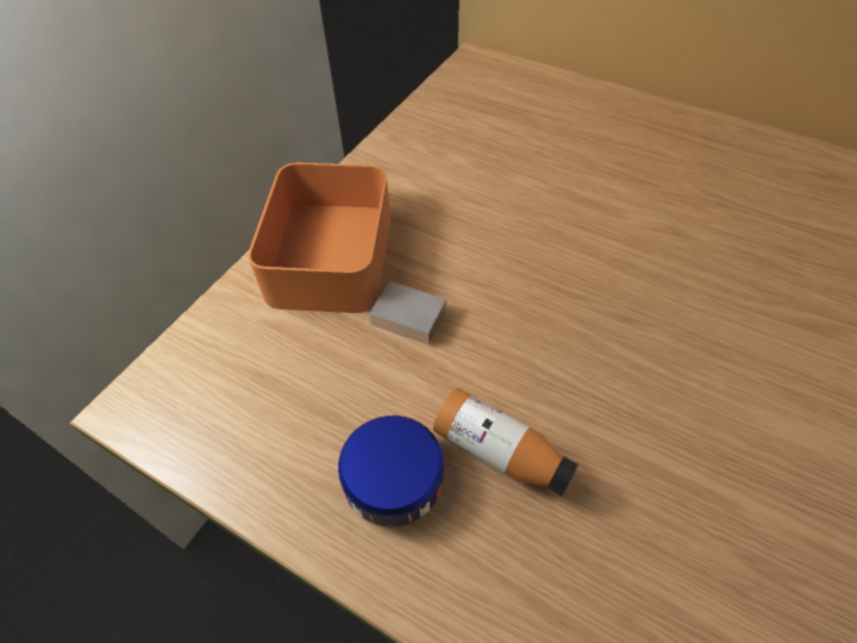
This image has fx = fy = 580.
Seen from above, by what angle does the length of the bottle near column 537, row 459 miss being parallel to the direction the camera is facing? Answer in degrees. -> Approximately 55 deg.
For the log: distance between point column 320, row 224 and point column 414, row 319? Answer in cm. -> Approximately 19 centimeters.
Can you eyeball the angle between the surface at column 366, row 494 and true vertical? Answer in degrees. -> Approximately 89 deg.
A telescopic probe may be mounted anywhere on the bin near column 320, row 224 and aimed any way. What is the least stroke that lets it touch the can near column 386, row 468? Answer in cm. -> Approximately 14 centimeters.
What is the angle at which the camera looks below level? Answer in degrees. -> Approximately 53 deg.
